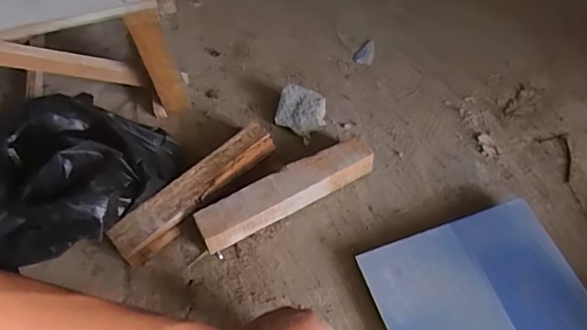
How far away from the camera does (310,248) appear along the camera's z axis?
599 mm

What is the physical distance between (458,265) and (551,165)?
0.22 meters

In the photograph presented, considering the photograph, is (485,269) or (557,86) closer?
(485,269)

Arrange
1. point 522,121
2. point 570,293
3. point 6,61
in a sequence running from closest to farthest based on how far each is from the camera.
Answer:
point 570,293
point 6,61
point 522,121

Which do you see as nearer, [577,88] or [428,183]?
[428,183]

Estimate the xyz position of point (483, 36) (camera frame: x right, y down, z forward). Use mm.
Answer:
(308, -208, 761)

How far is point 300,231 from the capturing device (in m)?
0.61

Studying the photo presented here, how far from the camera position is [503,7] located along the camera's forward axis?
2.536 ft

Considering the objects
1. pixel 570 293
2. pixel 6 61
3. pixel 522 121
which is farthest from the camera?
pixel 522 121

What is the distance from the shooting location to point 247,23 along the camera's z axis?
81.4cm

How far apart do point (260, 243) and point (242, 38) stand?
0.37 m

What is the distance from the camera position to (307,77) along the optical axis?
751mm

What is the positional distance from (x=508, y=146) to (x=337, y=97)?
0.845 ft

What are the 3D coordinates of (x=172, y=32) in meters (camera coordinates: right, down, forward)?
(-0.212, -0.233, 0.823)

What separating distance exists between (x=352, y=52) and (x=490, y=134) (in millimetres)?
254

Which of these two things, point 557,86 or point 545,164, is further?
point 557,86

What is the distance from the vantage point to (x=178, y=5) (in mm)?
839

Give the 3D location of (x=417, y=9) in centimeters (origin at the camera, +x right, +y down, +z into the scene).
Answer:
(21.0, -26.3, 79.4)

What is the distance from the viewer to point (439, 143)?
2.216ft

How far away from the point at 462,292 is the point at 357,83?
0.36 metres

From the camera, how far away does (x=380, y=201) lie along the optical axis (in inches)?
24.76

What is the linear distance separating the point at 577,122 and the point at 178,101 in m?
0.58

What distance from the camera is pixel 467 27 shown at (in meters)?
0.77
